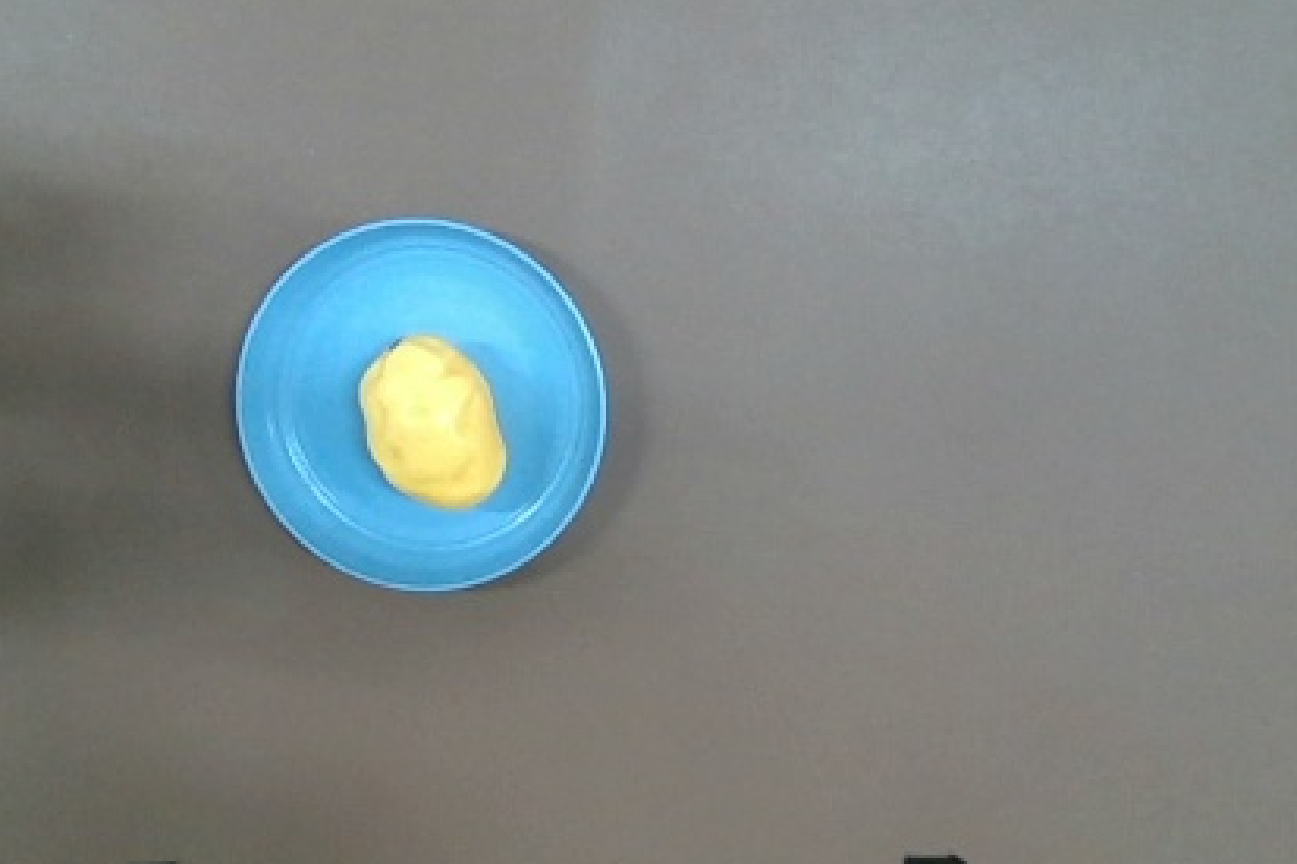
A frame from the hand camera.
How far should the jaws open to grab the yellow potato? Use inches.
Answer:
~2.5 inches
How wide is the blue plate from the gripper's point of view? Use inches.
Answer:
~7.8 inches
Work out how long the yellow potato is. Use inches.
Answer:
~3.6 inches
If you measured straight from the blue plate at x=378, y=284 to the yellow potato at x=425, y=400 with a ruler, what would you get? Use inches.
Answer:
~3.1 inches
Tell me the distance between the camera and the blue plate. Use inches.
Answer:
~25.3 inches
